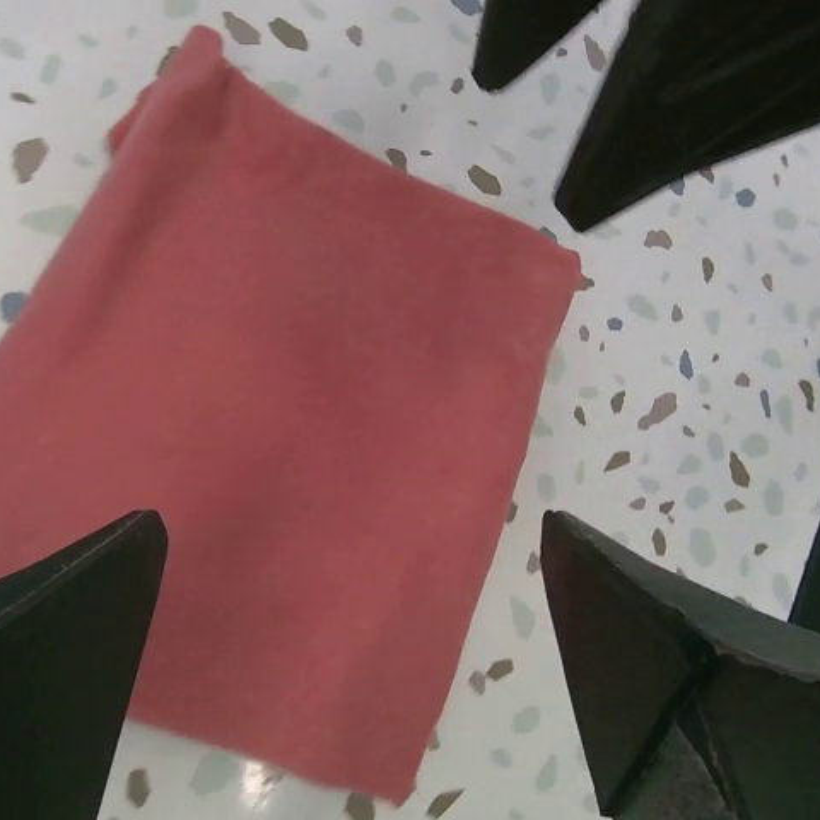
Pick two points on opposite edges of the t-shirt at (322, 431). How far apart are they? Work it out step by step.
Actual size ≈ 21.2 cm
Endpoints: (11, 328), (512, 495)
Size in pixels = √((512 - 11)² + (495 - 328)²) = 528 px
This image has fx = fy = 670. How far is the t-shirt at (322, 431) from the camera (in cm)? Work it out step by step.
Distance = focal length × actual size / size in pixels = 670 × 21.2 / 528 = 26.9 cm
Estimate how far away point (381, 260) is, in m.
0.30
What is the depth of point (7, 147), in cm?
27.3
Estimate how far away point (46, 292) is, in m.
0.26
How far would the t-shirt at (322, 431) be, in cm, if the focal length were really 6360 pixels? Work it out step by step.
Distance = focal length × actual size / size in pixels = 6360 × 21.2 / 528 = 255.4 cm
